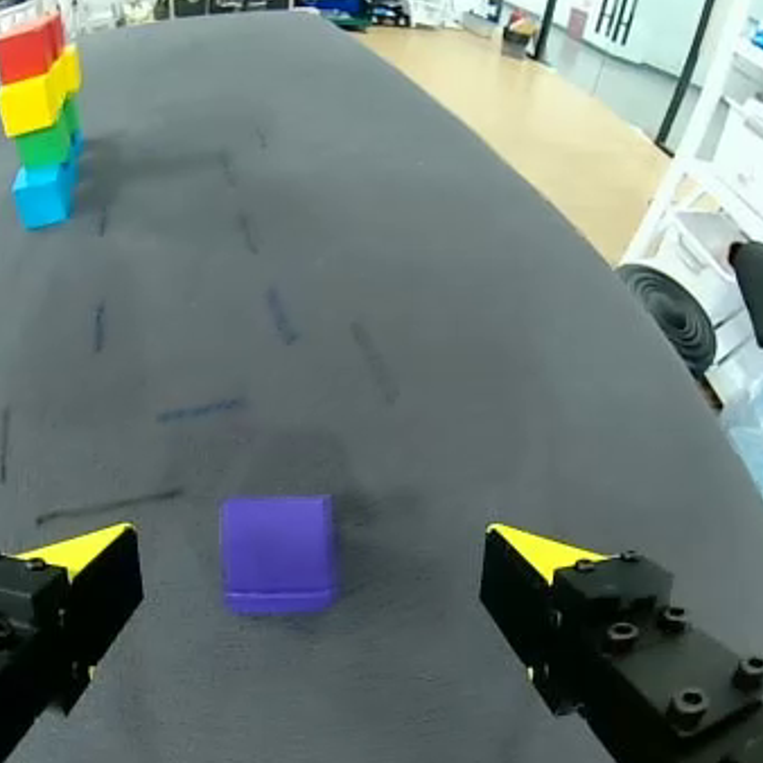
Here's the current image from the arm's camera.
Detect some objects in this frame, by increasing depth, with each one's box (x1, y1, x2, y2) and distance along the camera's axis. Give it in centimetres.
1. yellow block: [488, 524, 614, 585], 8.1 cm
2. yellow block: [16, 524, 133, 578], 8.1 cm
3. purple cube: [221, 497, 339, 614], 12.1 cm
4. yellow block: [52, 43, 81, 97], 22.2 cm
5. green block: [14, 113, 72, 169], 22.4 cm
6. blue block: [14, 154, 77, 230], 23.3 cm

